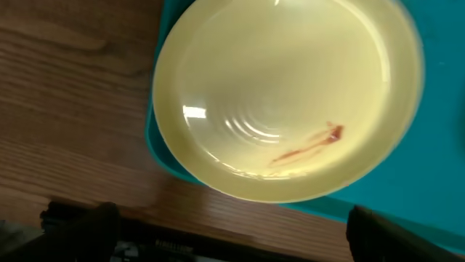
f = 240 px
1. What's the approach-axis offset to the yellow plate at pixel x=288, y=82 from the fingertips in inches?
Around 4.1 in
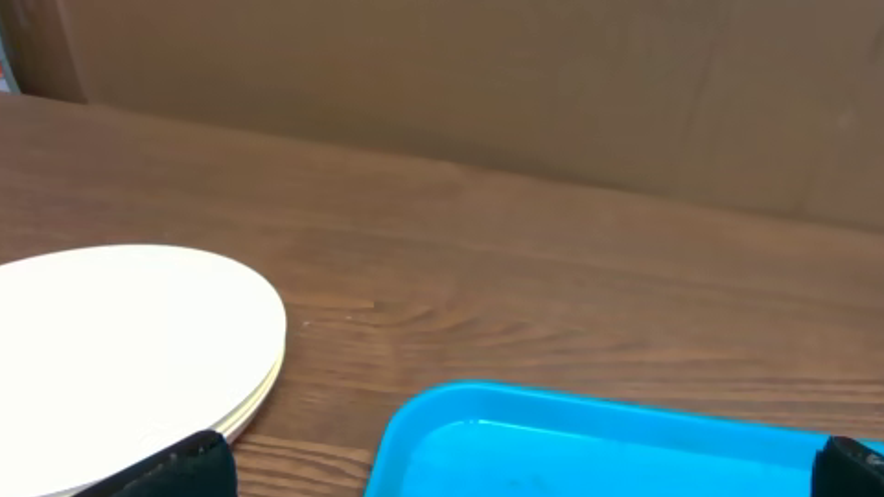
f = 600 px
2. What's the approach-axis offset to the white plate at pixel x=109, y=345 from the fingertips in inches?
Around 7.3 in
